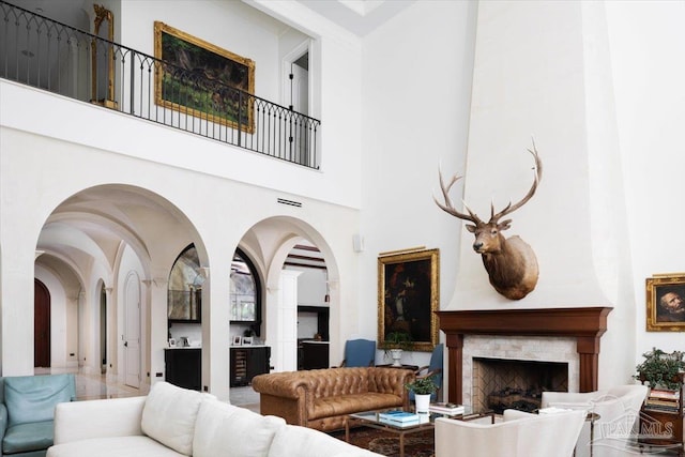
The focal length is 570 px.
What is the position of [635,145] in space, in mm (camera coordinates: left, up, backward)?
(-3307, 943, -6426)

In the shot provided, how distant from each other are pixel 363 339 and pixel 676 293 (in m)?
4.71

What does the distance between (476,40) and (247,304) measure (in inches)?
310

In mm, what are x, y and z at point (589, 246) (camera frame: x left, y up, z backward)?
(-2618, -193, -6035)

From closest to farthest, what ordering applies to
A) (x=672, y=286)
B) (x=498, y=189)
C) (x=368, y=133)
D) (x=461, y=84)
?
(x=672, y=286), (x=498, y=189), (x=461, y=84), (x=368, y=133)

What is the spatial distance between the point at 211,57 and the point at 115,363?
7.54m

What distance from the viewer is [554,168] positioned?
21.2 feet

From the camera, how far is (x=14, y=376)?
5.76 metres

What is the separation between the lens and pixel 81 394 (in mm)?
10711

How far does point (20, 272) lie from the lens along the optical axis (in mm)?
5918

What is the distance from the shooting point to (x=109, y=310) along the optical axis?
13352 millimetres

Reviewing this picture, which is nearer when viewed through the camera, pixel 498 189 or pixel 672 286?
pixel 672 286

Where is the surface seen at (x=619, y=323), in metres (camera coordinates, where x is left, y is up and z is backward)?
(-2.85, -0.98, -5.87)

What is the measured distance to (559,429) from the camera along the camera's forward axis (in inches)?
152

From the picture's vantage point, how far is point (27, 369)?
5.95 m

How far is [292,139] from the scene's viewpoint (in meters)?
10.1

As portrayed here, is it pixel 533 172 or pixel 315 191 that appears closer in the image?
pixel 533 172

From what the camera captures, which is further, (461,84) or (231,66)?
(231,66)

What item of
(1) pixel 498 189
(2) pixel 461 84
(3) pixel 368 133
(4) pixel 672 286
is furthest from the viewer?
(3) pixel 368 133

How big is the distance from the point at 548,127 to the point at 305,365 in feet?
34.0

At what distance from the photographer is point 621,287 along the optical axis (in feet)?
19.6

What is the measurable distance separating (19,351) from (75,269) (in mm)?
10902

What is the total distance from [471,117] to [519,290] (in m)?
2.46
